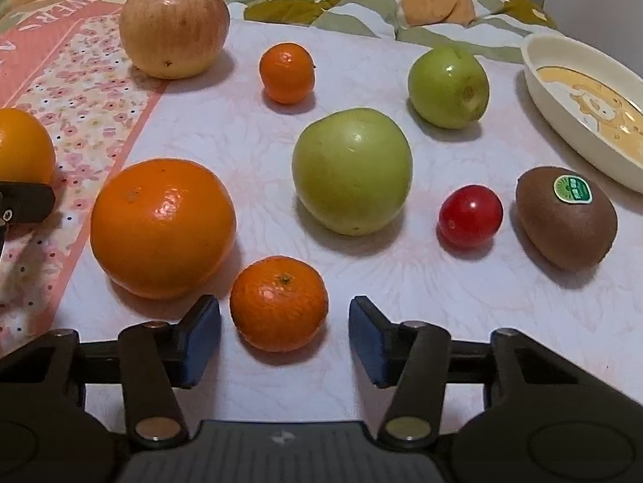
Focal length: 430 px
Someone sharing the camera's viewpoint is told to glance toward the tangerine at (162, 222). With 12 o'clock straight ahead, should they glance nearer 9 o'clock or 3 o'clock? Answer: 9 o'clock.
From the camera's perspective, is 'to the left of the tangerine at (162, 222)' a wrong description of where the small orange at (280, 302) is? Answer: Yes.
